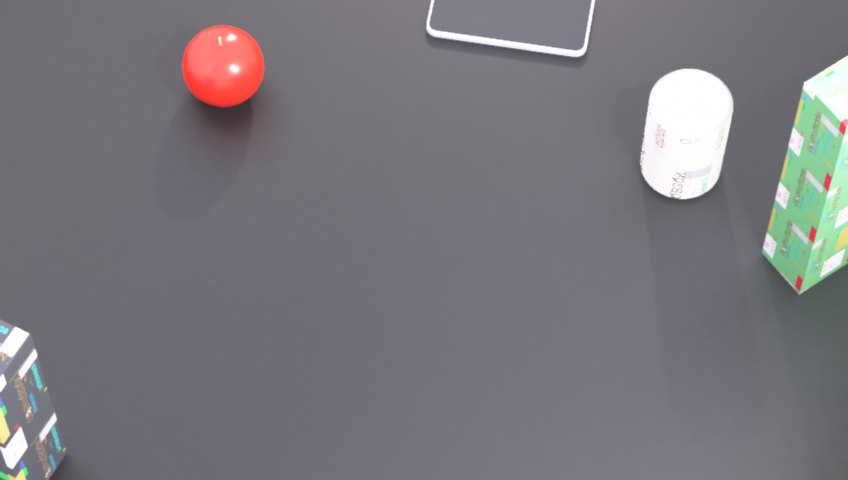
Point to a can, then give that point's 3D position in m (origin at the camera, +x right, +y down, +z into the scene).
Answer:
(686,133), at (0.231, -0.094, 2.037)

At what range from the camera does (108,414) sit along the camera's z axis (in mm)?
2017

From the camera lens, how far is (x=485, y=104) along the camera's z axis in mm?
2183

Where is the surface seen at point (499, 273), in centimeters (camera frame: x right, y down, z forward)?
(6.8, 3.0, 208.9)

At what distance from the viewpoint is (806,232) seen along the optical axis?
2.001 metres

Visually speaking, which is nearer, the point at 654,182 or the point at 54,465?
the point at 54,465

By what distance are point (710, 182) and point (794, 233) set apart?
12.3 centimetres

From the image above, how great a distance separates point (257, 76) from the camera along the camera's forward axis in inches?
84.56

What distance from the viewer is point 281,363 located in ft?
6.701

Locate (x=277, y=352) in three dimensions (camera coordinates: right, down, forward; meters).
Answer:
(-0.130, 0.099, 2.048)

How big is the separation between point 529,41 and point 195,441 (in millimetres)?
514

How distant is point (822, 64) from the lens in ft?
7.239

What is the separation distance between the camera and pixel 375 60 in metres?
2.208

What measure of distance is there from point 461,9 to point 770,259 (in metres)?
0.391

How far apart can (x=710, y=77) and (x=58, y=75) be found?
0.617 m

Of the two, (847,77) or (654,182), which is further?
(654,182)

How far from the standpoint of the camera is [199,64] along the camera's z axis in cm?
213.1

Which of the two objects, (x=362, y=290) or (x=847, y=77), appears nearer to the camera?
(x=847, y=77)
